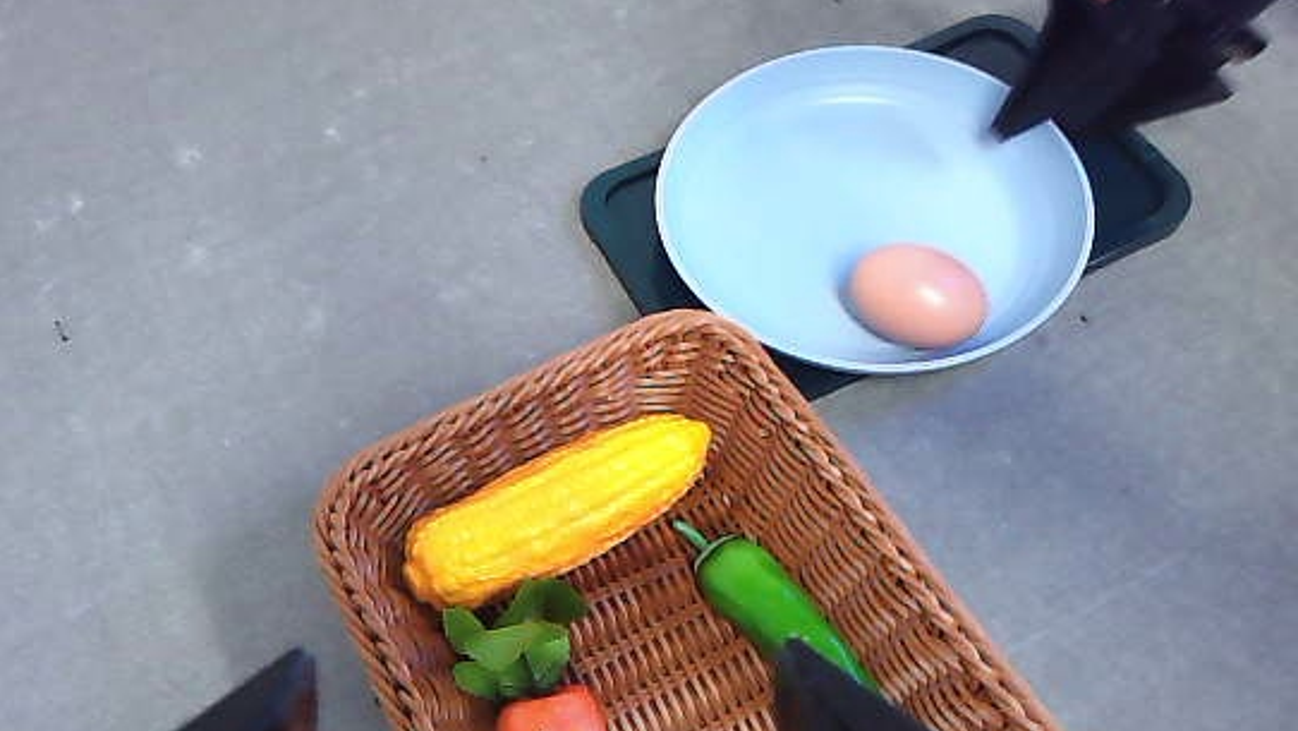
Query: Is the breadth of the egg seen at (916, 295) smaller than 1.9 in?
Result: no
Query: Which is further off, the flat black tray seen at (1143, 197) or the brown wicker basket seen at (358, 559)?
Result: the flat black tray
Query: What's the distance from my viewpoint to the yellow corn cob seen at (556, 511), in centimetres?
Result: 43.0 cm
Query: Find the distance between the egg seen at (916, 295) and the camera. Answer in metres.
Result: 0.485 m
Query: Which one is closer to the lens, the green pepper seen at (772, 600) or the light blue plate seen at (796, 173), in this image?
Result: the green pepper
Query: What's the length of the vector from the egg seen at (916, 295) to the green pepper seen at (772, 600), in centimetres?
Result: 16.0 cm
